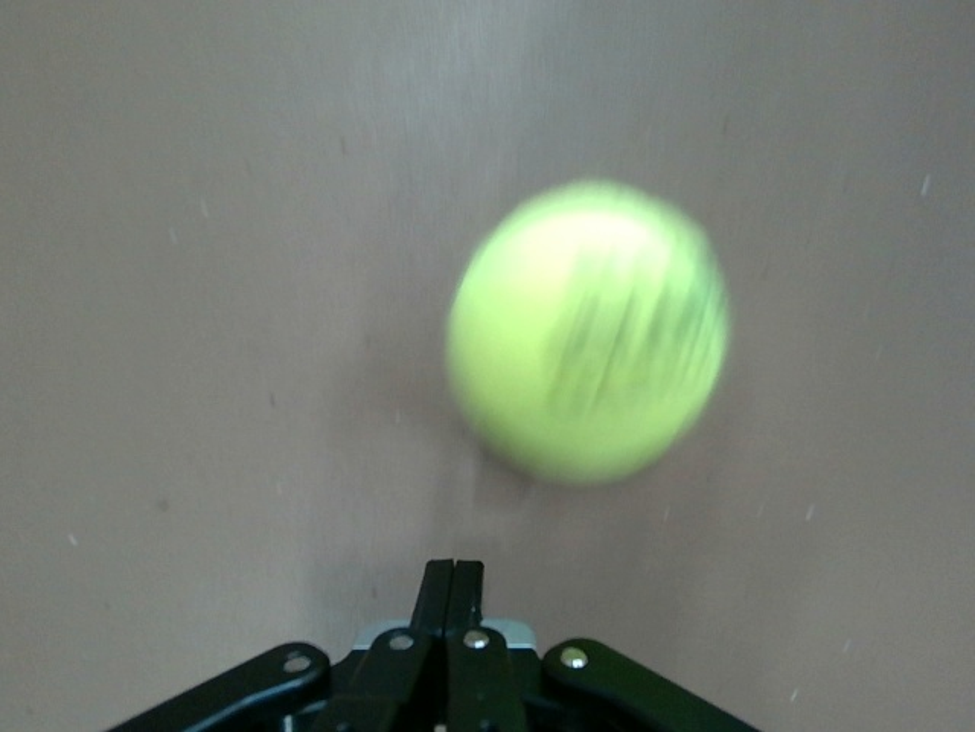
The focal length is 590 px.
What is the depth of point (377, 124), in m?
0.178
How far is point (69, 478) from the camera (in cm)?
18.9
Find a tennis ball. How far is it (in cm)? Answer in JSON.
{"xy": [587, 324], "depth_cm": 17.4}
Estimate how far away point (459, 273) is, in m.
0.184
